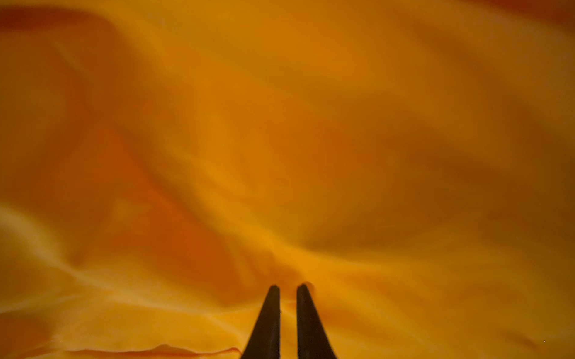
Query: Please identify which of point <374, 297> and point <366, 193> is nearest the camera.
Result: point <366, 193>
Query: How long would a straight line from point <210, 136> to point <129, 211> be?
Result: roughly 0.052 metres
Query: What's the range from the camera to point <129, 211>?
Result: roughly 0.093 metres
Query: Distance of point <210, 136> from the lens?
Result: roughly 0.084 metres
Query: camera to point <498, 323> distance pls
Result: roughly 0.103 metres
